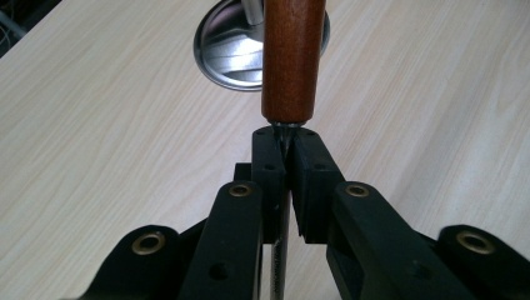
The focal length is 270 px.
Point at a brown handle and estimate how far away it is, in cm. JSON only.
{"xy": [293, 15], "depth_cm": 8.2}
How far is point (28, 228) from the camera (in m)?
0.26
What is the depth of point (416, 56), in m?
0.25
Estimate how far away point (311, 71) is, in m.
0.09
